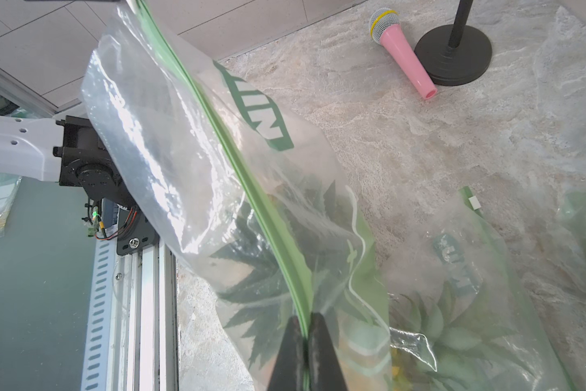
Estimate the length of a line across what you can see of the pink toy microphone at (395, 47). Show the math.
Physical size: about 16.5 cm
Endpoints: (376, 10), (421, 96)
Size in pixels = sqrt((421 - 376)^2 + (96 - 10)^2) = 97 px
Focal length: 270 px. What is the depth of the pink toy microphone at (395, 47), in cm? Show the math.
Distance from the camera = focal length * physical size / size in pixels = 270 * 16.5 / 97 = 45.9 cm
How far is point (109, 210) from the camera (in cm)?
48.2
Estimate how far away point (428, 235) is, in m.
0.350
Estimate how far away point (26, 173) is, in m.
0.339
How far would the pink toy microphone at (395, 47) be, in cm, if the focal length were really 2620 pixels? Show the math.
Distance from the camera = focal length * physical size / size in pixels = 2620 * 16.5 / 97 = 445.7 cm
